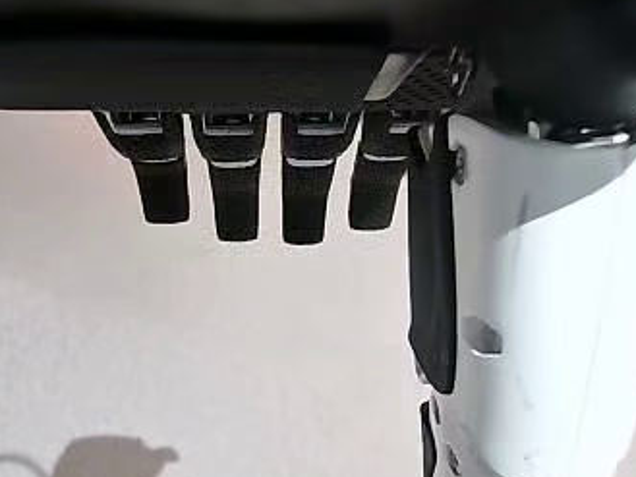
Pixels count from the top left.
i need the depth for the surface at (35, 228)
Roughly 72.0 cm
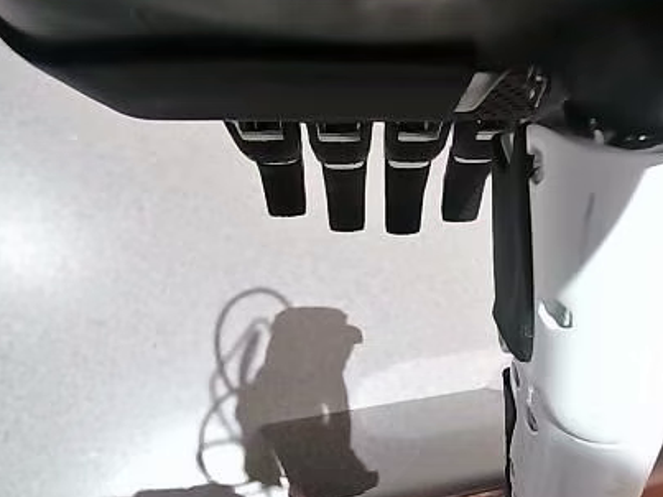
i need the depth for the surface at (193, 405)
Roughly 53.0 cm
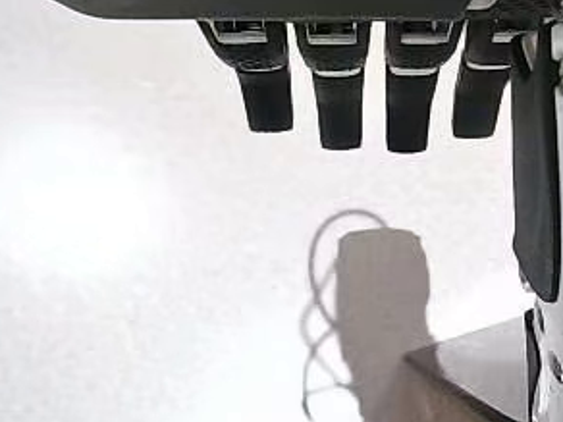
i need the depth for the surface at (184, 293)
Roughly 59.6 cm
